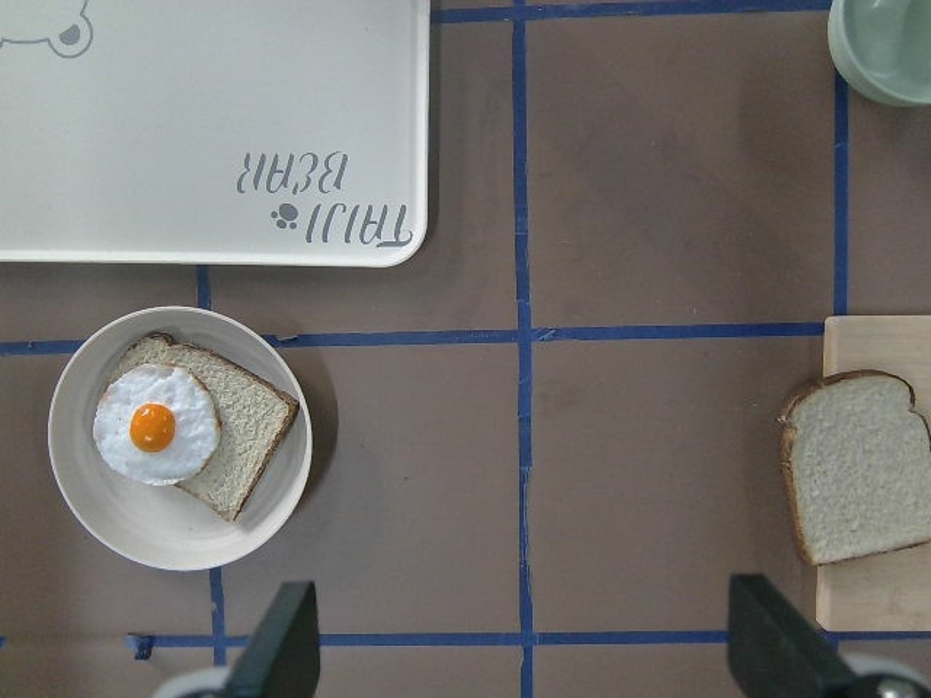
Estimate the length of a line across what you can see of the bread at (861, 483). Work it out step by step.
Actual size: about 13.5 cm
Opposite edges: (840, 374), (875, 552)
Apparent size = sqrt((875 - 840)^2 + (552 - 374)^2) = 181 px
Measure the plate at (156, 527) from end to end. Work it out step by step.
Actual size: about 19.9 cm
Opposite edges: (180, 307), (180, 569)
Apparent size = 569 - 307 = 262 px
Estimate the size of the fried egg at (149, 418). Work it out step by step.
Actual size: about 9.2 cm
Opposite edges: (114, 383), (200, 470)
Apparent size = sqrt((200 - 114)^2 + (470 - 383)^2) = 122 px
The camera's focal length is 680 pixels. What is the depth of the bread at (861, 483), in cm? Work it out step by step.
Depth = focal length * actual size / apparent size = 680 * 13.5 / 181 = 50.7 cm
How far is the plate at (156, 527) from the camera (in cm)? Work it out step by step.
Depth = focal length * actual size / apparent size = 680 * 19.9 / 262 = 51.6 cm
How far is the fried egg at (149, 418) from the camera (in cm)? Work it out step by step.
Depth = focal length * actual size / apparent size = 680 * 9.2 / 122 = 51.3 cm
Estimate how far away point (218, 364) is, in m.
0.504
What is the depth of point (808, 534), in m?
0.494
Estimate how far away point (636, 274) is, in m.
0.509
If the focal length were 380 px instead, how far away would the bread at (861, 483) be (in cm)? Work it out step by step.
Depth = focal length * actual size / apparent size = 380 * 13.5 / 181 = 28.3 cm
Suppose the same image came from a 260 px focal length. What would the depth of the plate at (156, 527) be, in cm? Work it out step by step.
Depth = focal length * actual size / apparent size = 260 * 19.9 / 262 = 19.7 cm
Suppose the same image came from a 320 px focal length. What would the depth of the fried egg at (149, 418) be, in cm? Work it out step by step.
Depth = focal length * actual size / apparent size = 320 * 9.2 / 122 = 24.1 cm
